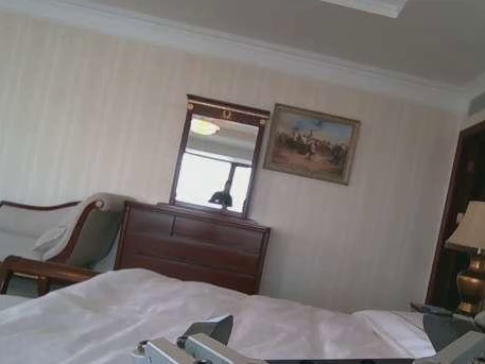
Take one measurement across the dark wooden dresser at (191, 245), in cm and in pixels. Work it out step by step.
Actual size ~ 107.9 cm
Opposite edges: (122, 233), (263, 259)
Apparent size = sqrt((263 - 122)**2 + (259 - 233)**2) = 143 px
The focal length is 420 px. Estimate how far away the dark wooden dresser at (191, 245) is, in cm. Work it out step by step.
Depth = focal length * actual size / apparent size = 420 * 107.9 / 143 = 316.9 cm
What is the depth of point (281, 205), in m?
3.677
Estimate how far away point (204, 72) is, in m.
3.587
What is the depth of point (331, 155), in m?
3.692
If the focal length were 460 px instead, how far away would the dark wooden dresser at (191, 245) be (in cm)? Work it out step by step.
Depth = focal length * actual size / apparent size = 460 * 107.9 / 143 = 347.1 cm
